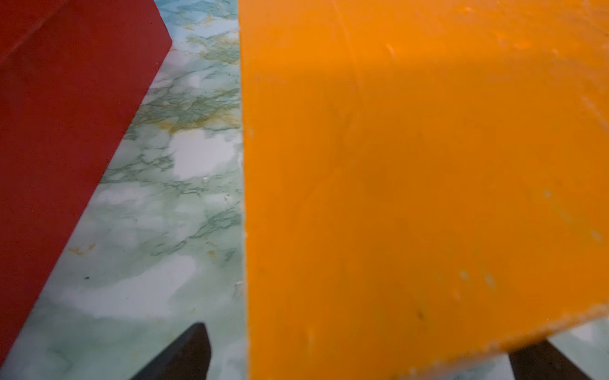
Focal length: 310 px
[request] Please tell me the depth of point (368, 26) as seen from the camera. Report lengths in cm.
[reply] Along the camera's viewing axis, point (368, 26) is 10.1 cm out.
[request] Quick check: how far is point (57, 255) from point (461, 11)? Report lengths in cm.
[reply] In the real scene, point (57, 255) and point (461, 11) are separated by 21.9 cm, point to point.
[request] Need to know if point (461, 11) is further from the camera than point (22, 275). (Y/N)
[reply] N
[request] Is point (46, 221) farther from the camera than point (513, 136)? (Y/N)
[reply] Y
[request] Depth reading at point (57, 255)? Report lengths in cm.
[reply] The estimated depth of point (57, 255) from the camera is 18.4 cm.
